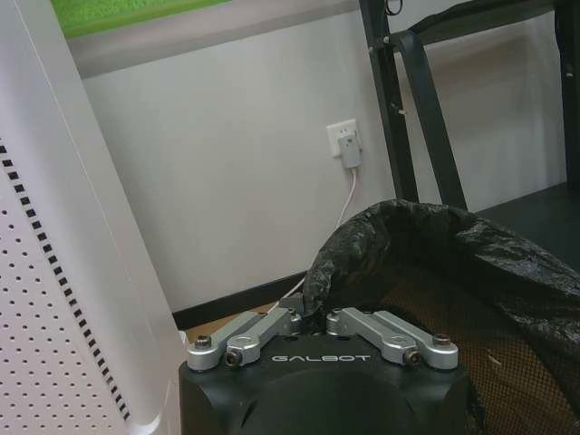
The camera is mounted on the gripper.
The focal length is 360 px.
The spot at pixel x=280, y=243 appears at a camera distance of 98.9 cm.
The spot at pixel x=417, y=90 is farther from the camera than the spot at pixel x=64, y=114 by 20.7 cm.
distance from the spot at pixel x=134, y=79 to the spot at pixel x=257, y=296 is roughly 63.4 cm
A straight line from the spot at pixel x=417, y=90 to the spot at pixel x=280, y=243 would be 51.4 cm long.
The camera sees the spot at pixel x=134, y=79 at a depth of 83.6 cm.
